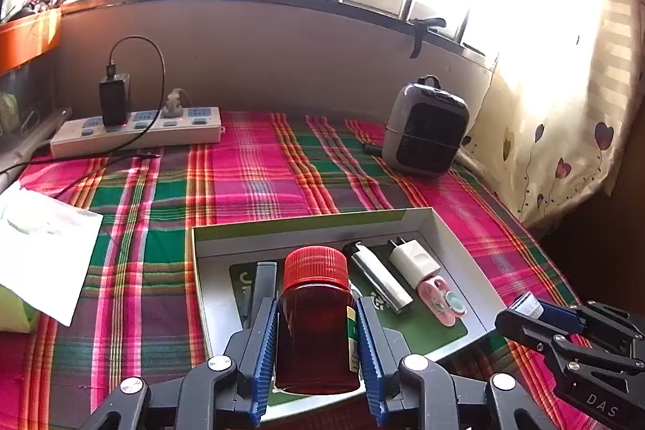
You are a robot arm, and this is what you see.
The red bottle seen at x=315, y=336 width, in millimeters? 28
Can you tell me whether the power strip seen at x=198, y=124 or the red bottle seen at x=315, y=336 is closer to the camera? red bottle
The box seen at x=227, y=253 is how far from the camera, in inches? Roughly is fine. 9
